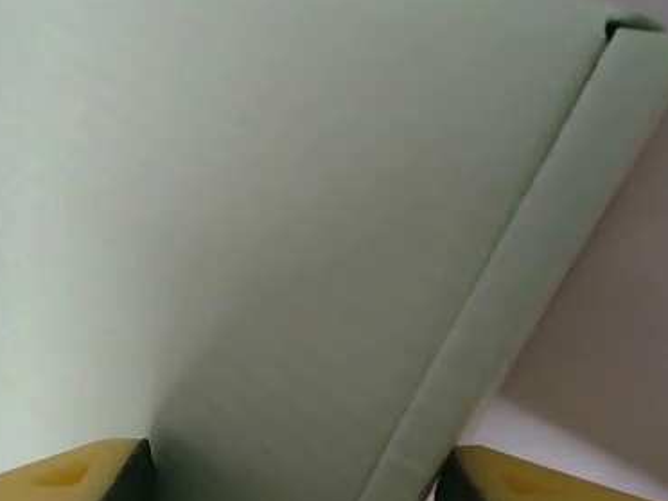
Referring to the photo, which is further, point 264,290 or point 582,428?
point 582,428

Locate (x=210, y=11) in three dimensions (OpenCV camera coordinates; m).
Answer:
(-0.015, -0.029, 0.083)

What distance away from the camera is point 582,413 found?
0.105 meters

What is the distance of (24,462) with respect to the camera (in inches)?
4.21

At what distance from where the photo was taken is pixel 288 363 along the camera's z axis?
0.273 feet

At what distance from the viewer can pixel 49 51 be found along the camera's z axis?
0.093m

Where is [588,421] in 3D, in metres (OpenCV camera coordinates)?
(0.036, 0.024, 0.104)

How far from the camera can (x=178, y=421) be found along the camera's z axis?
0.301ft

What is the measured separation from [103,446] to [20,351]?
0.026m

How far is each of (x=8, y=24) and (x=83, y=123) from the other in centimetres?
2.0

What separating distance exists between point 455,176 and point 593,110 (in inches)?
0.57

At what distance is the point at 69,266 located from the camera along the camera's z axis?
0.097m

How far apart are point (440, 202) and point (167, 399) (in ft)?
0.146

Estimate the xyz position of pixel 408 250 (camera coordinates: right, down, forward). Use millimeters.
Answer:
(8, 0, 76)

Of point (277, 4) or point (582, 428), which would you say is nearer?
point (277, 4)

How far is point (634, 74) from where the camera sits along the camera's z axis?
2.66 inches

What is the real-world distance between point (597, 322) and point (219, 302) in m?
0.053

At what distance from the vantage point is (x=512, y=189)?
7.2 centimetres

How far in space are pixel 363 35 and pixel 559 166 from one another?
0.025 meters

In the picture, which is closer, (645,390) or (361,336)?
(361,336)

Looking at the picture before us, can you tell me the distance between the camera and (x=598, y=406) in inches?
4.07
